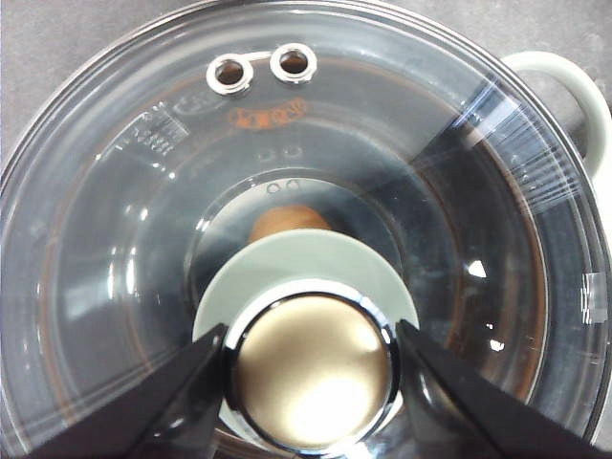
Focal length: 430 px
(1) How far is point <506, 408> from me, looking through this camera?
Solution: Maybe 8.0 centimetres.
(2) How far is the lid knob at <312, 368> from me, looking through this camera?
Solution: Maybe 10.5 centimetres.
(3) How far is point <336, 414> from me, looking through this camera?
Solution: Maybe 10.5 centimetres.
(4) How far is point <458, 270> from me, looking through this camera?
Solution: Maybe 24.6 centimetres.
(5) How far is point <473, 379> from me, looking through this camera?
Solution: Maybe 9.1 centimetres.
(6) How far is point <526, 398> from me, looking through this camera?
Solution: Maybe 18.9 centimetres.
